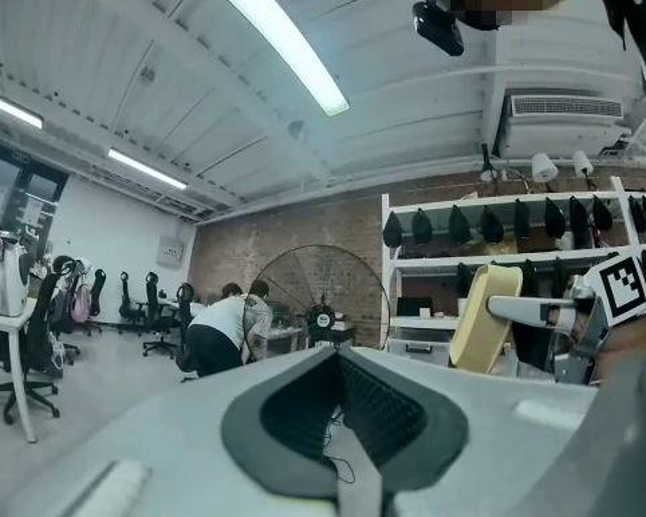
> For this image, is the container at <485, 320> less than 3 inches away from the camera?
Nope.
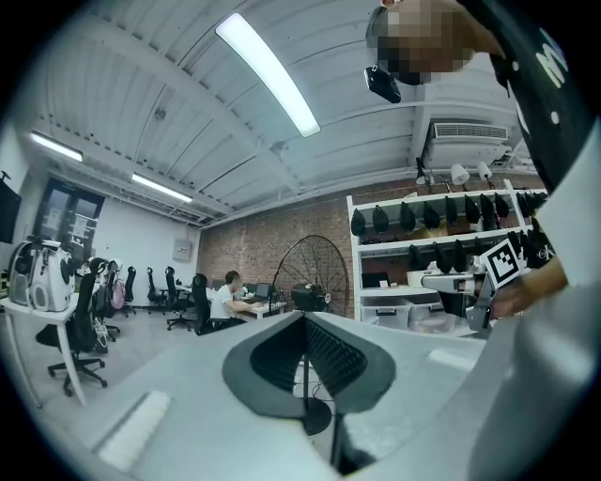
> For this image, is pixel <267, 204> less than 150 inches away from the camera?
Yep.
